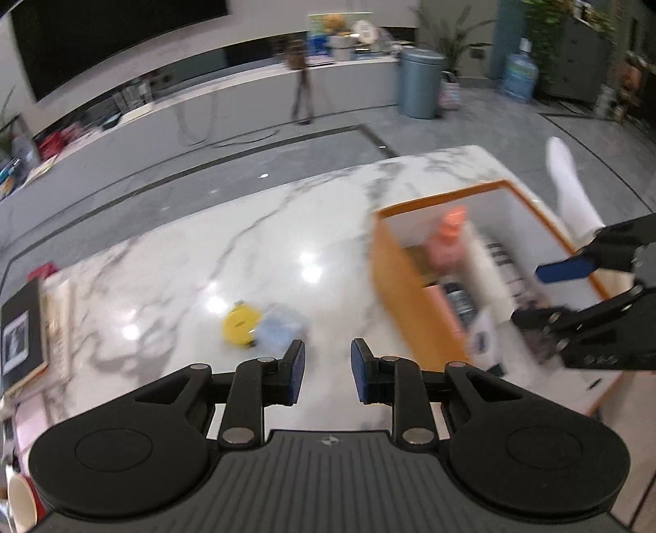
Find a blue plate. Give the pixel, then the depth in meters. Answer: not in the image
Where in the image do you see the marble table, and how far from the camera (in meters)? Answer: x=172, y=254, 0.462 m
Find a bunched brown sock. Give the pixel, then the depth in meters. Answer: not visible
